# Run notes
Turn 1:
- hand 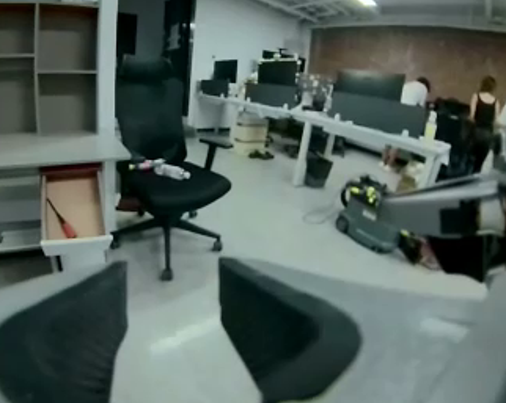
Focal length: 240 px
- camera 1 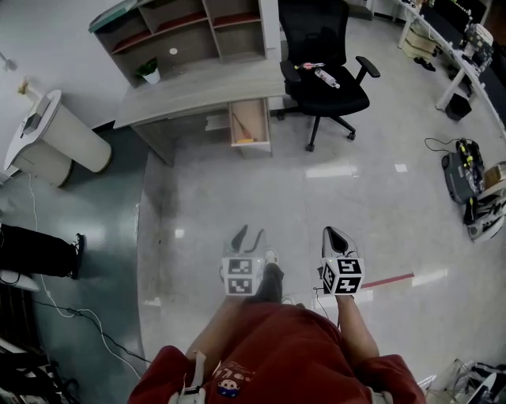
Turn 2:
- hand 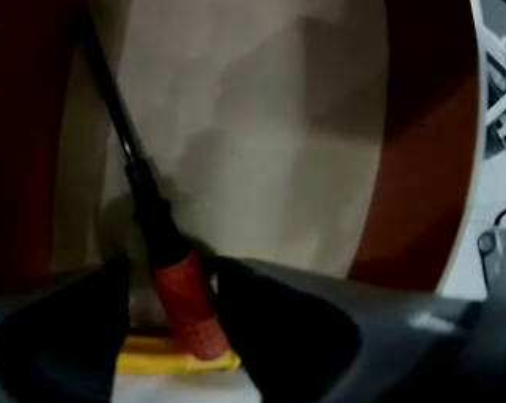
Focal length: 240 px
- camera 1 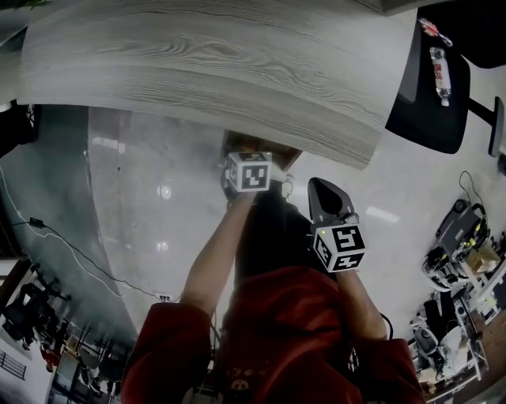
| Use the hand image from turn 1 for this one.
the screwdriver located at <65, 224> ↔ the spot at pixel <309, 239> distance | 5.1 ft |
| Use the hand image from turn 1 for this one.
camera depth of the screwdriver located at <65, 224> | 1.9 ft |
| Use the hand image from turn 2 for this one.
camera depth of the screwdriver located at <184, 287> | 0.3 ft |
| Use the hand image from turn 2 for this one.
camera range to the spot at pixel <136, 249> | 0.3 ft |
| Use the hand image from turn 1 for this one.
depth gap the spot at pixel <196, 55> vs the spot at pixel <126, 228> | 6.8 ft |
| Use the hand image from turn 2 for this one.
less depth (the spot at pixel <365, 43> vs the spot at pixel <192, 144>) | the spot at pixel <192, 144> |
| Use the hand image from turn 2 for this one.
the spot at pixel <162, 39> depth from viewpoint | 0.3 ft |
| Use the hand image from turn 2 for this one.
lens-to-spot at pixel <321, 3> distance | 0.3 ft |
